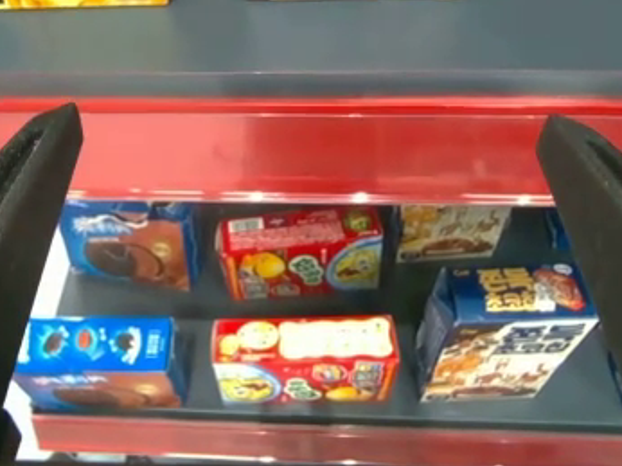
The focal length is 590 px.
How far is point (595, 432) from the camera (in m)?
0.459
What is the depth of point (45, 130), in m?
0.113
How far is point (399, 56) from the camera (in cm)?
20.6
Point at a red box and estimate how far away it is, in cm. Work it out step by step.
Position in the image: (295, 252)
Edge pixels: (221, 261), (382, 245)
Size in pixels = √((382 - 221)² + (261 - 245)²) = 162 px
Real size ≈ 13.9 cm
Depth = focal length · real size / size in pixels = 590 · 13.9 / 162 = 50.6 cm
